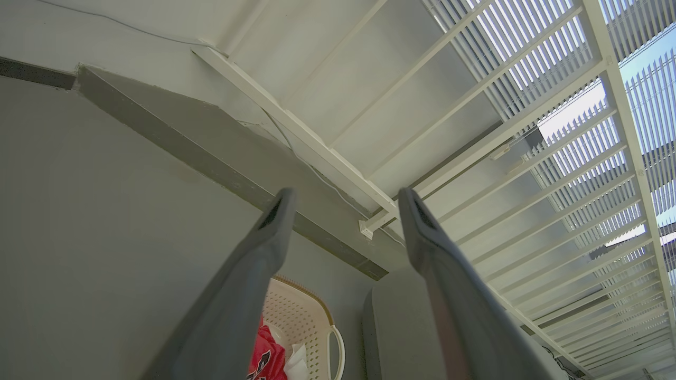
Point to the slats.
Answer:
(527, 53)

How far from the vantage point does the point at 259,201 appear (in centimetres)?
78.4
